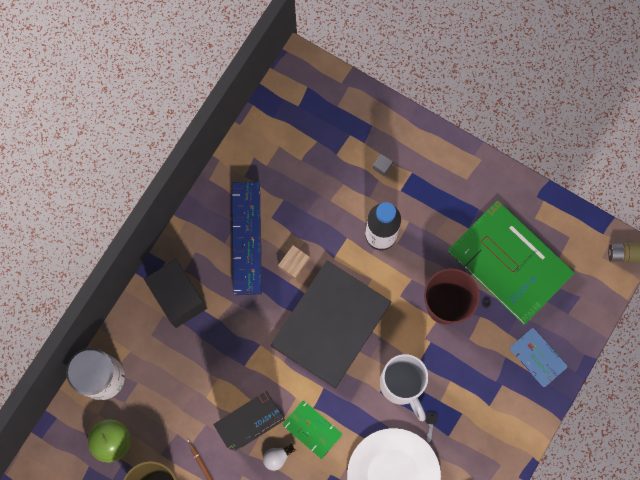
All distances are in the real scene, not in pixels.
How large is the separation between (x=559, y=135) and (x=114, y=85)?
1088 millimetres

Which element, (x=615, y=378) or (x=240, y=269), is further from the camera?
(x=615, y=378)

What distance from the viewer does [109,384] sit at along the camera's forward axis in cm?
179.0

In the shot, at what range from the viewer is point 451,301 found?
191.5cm

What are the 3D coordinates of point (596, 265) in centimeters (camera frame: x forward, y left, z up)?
(193.0, -46.5, -4.3)

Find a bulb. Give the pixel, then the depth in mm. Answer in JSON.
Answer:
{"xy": [277, 457], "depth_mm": 1833}

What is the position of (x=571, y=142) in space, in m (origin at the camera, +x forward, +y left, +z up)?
(2.764, -0.606, 0.235)

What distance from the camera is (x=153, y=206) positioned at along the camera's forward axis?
1.808 m

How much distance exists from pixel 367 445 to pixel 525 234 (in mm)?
441

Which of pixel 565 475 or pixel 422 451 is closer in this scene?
pixel 422 451

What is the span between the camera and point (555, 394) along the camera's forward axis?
188.5 centimetres

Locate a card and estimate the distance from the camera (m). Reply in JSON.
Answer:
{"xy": [312, 429], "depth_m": 1.875}

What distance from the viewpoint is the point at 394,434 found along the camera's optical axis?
6.096 ft

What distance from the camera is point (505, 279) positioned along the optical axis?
1.911 m

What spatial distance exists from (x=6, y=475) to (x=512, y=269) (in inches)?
35.31

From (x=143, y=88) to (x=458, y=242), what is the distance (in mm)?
1160

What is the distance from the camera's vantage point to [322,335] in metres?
1.887

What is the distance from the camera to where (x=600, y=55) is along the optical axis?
281.0 cm

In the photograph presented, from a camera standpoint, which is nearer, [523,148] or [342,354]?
[342,354]
